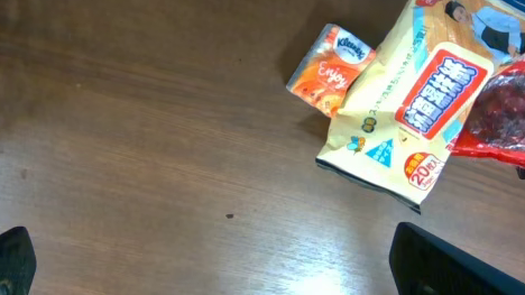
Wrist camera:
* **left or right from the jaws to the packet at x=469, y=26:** right
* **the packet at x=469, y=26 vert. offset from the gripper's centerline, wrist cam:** up by 0.5 centimetres
